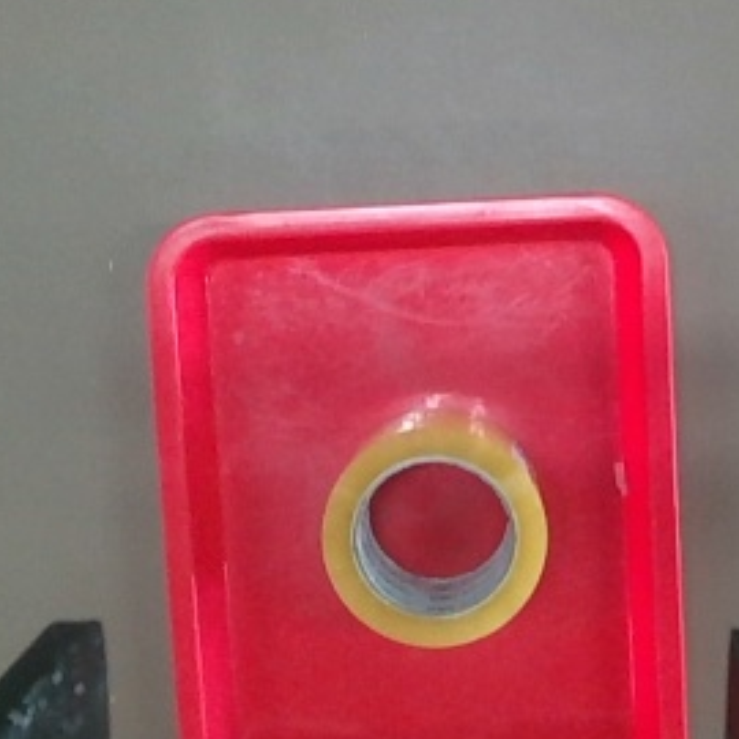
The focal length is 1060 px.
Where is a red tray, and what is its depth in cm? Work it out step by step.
Location: (305, 327)
Opposite edges: (169, 534), (675, 508)
Span in the image = √((675 - 169)² + (534 - 508)²) = 507 px
Actual span ≈ 26.5 cm
Depth = focal length × actual span / span in the image = 1060 × 26.5 / 507 = 55.4 cm
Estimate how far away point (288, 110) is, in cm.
56.8
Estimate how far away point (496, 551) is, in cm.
57.9
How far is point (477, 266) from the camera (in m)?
0.572
